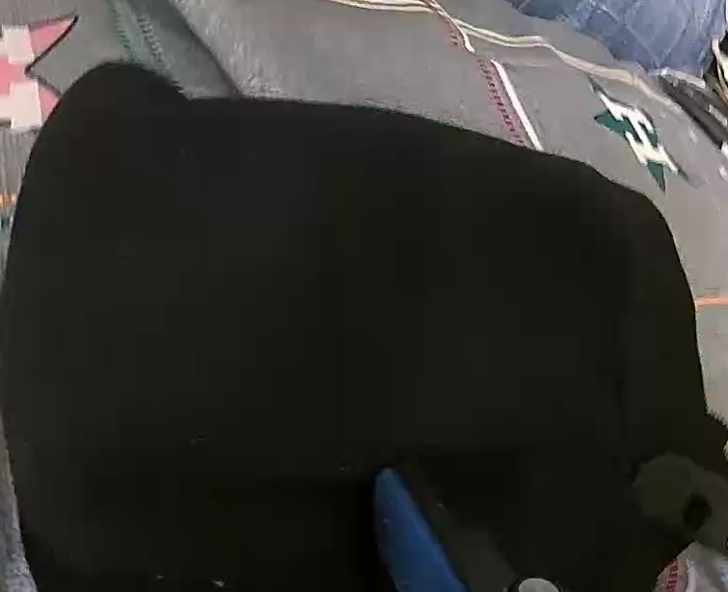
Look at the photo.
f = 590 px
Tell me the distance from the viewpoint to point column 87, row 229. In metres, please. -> around 0.120 metres
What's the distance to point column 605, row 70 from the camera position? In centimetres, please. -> around 44.0 centimetres
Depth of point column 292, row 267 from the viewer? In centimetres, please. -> around 13.3 centimetres
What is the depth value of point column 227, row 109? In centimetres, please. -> around 14.3 centimetres
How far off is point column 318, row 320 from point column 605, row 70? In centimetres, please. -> around 42.2 centimetres
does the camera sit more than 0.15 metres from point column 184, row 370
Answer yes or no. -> no
